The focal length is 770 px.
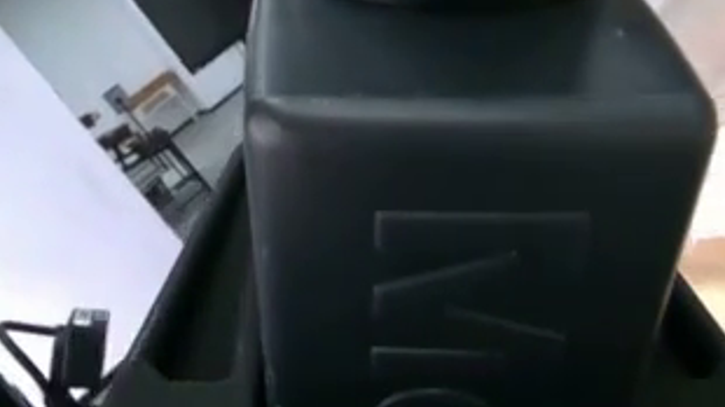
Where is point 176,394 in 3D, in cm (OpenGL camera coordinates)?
(-1.9, -1.9, -7.8)

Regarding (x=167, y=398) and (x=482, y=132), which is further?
(x=167, y=398)

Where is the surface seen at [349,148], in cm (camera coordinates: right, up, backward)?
(-0.1, 0.4, -5.7)

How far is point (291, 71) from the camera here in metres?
0.060

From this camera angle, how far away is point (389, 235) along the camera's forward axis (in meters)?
0.061

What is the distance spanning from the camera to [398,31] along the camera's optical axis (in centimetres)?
6.4

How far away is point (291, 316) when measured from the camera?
67 mm

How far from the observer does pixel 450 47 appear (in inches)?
2.45

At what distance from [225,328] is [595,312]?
0.042 meters

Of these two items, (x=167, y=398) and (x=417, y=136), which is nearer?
(x=417, y=136)

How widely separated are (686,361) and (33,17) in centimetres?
535.3

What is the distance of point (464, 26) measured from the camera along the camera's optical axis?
0.212 ft

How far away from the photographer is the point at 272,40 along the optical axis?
0.064 meters

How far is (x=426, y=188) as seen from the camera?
59mm

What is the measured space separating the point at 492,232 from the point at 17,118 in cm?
330.1

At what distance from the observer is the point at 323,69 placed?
0.060m

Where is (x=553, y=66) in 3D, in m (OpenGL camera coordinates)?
(0.015, 0.011, -0.060)

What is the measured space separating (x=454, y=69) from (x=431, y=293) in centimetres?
1.9

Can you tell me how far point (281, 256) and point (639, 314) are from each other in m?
0.031

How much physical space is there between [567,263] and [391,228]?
0.015 meters
